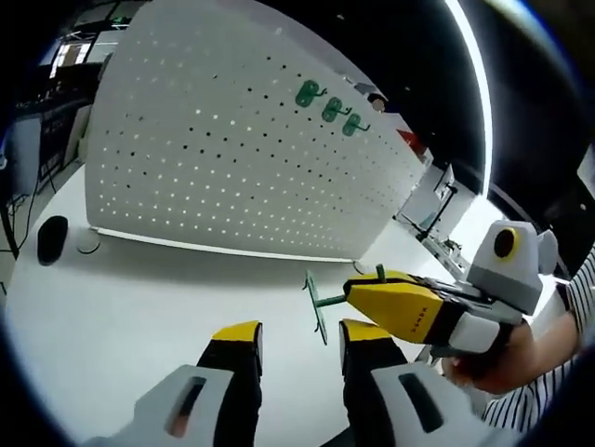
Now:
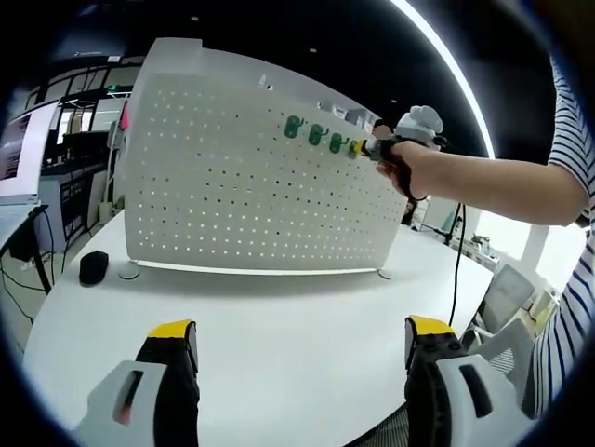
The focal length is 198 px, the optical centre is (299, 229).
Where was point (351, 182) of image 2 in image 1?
[354, 172]
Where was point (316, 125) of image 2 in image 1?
[335, 98]
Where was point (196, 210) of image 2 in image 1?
[167, 177]
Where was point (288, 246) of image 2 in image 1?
[268, 228]
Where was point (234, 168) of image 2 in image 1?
[222, 130]
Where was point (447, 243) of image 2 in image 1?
[420, 239]
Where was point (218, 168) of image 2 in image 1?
[202, 128]
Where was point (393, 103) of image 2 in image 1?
[406, 91]
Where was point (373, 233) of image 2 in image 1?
[359, 226]
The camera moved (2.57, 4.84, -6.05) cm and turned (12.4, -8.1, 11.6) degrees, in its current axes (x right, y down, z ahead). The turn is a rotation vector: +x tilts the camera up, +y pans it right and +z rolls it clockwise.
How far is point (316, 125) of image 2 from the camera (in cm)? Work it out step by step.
Match in image 1: (335, 98)
Lens distortion: too large to triangulate
Depth by eye: about 35.2 cm
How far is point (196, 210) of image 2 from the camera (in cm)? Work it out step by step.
Match in image 1: (167, 177)
Lens distortion: too large to triangulate
Depth by eye: about 32.5 cm
